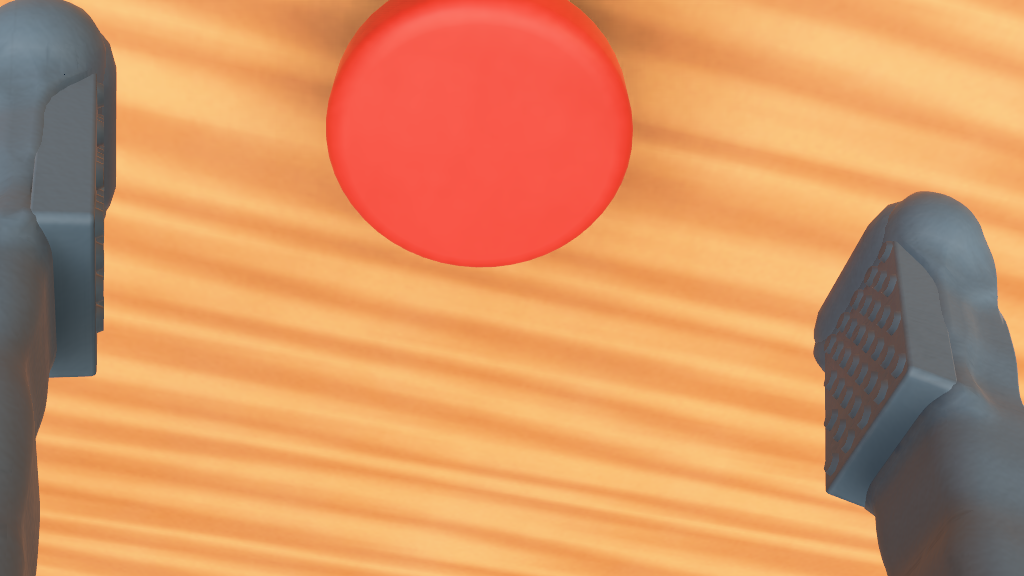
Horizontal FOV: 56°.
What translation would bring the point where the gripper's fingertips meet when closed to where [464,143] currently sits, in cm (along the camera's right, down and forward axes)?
(-0.7, -1.2, 3.9)

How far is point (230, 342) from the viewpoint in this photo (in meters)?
0.250

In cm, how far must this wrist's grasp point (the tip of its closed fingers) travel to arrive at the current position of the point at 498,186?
4.5

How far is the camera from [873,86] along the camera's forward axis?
0.207m

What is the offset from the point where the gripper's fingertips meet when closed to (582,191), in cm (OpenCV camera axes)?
(1.4, -0.4, 4.5)

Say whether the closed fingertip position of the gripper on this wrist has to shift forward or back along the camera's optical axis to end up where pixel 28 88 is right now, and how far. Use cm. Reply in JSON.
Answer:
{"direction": "back", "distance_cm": 3.0}

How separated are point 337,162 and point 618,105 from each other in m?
0.052

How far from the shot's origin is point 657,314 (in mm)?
246

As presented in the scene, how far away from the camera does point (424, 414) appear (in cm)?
26.7

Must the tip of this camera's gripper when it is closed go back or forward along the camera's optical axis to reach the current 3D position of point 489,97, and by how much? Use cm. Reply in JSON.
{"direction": "forward", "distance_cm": 3.3}

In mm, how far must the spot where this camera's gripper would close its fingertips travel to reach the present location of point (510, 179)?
44

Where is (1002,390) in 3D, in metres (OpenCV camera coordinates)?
(0.056, 0.012, 0.111)

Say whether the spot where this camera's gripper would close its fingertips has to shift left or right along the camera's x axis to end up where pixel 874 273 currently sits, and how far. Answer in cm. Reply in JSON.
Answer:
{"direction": "right", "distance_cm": 5.0}

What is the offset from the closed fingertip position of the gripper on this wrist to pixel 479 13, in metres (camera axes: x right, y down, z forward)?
(-0.004, -0.031, 0.024)

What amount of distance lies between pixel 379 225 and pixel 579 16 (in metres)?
0.053

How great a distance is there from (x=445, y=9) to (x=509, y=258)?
5.1 cm

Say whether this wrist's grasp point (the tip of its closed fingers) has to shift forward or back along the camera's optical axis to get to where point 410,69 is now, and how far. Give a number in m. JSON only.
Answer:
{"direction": "forward", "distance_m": 0.030}

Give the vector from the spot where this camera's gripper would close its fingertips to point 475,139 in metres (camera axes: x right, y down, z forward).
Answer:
(-0.005, -0.013, 0.038)

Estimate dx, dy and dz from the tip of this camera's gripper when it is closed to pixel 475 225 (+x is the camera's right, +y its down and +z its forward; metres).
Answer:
(-0.006, 0.002, 0.050)

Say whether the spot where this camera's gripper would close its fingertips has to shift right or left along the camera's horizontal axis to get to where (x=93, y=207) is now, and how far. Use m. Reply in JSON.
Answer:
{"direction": "left", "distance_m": 0.039}
